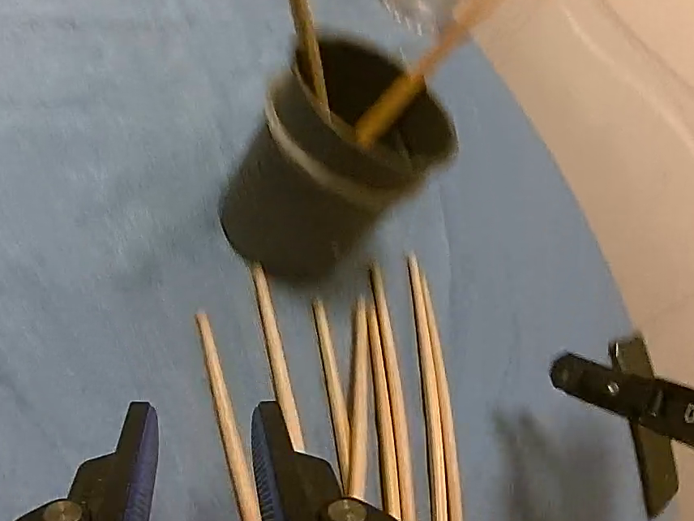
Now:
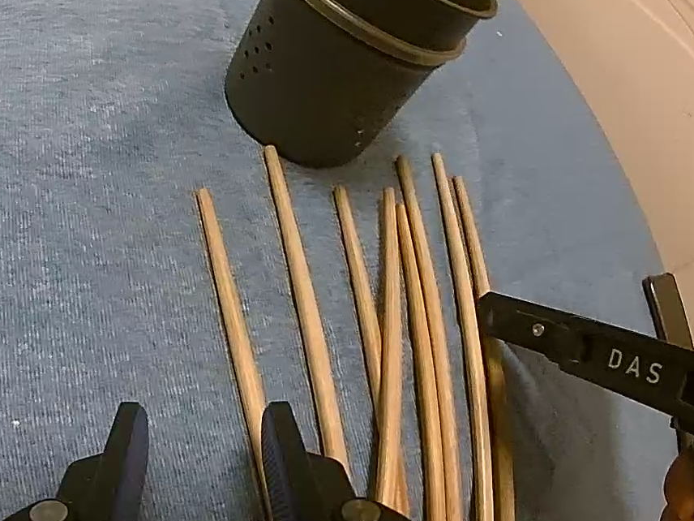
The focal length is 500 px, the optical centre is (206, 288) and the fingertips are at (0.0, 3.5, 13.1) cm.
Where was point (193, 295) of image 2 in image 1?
[196, 410]
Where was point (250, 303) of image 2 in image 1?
[241, 410]
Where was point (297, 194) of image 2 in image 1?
[281, 307]
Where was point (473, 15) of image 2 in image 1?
[429, 166]
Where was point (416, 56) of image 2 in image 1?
[379, 199]
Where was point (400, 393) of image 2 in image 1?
[365, 480]
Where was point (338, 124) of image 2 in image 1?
[316, 246]
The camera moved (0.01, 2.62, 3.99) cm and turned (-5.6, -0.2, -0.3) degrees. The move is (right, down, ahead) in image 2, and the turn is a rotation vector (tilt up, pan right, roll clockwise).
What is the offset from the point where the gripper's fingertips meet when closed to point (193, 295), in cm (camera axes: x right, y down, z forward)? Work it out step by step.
Same point in image 1: (196, 410)
Lens distortion: small
Without the rotation = (196, 410) rotated by (5.6, 0.2, 0.3) degrees = (197, 359)
Disparity in y = 359 - 295 = 64 px
Pixels from centre = 359 - 288 = 71 px
Depth = (focal length * move down - pixels from centre * move ahead) / disparity = (500 * 2.62 - 71 * 3.99) / 64 = (1310 - 283.29) / 64 = 1026.71 / 64 = 16.0 cm
Right of the camera = (x - centre x) * depth / focal length = (193 - 206) * 16.0 / 500 = -0.4 cm
Down from the camera = (y - centre y) * depth / focal length = (295 - 288) * 16.0 / 500 = 0.2 cm
From the fingertips = (right, down, depth) - fingertips = (-0.4, 0.2, 16.0) - (0.0, 3.5, 13.1) = (-0.4, -3.3, 2.9) cm
Is that point where the fingertips would close? no
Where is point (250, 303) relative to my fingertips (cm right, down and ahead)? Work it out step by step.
Same point in image 1: (241, 410)
Lens distortion: small
Without the rotation = (241, 410) rotated by (5.6, 0.2, 0.3) degrees = (242, 359)
Disparity in y = 359 - 303 = 56 px
Pixels from centre = 359 - 288 = 71 px
Depth = (focal length * move down - pixels from centre * move ahead) / disparity = (500 * 2.62 - 71 * 3.99) / 56 = (1310 - 283.29) / 56 = 1026.71 / 56 = 18.3 cm
Right of the camera = (x - centre x) * depth / focal length = (250 - 206) * 18.3 / 500 = 1.6 cm
Down from the camera = (y - centre y) * depth / focal length = (303 - 288) * 18.3 / 500 = 0.5 cm
From the fingertips = (right, down, depth) - fingertips = (1.6, 0.5, 18.3) - (0.0, 3.5, 13.1) = (1.6, -3.0, 5.2) cm
Is that point where the fingertips would close? no
